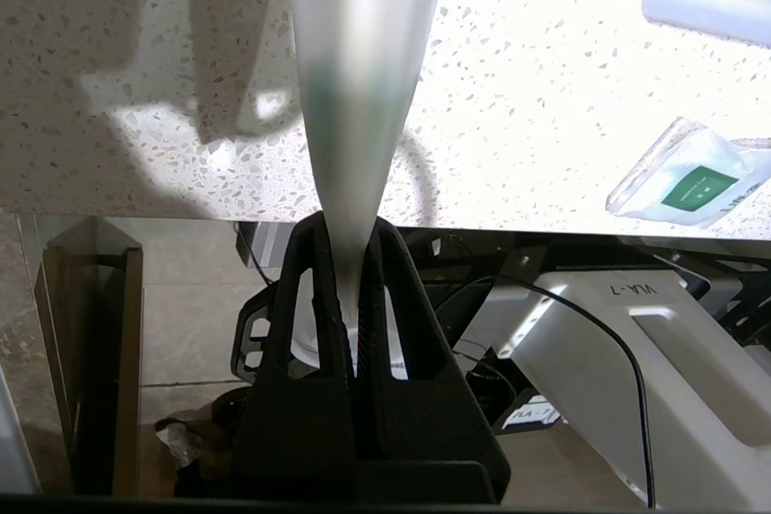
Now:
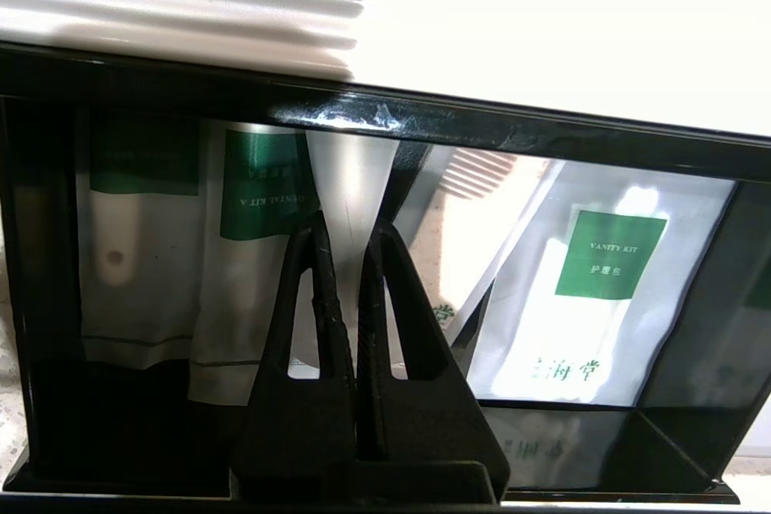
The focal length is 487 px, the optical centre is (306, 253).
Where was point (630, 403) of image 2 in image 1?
out of view
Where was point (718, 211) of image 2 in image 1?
out of view
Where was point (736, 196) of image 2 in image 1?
out of view
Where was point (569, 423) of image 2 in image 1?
out of view
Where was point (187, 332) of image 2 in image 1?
out of view
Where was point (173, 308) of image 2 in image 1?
out of view
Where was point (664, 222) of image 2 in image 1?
out of view
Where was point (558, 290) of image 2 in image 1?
out of view
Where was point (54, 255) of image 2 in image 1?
out of view
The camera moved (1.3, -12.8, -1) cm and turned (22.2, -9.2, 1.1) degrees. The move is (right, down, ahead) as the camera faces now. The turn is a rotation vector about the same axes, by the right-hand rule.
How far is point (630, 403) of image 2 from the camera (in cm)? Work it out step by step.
Match in image 1: out of view, so can't triangulate
Estimated depth ≈ 17.6 cm
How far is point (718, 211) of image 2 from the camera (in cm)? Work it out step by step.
Match in image 1: out of view, so can't triangulate
Estimated depth ≈ 15.0 cm
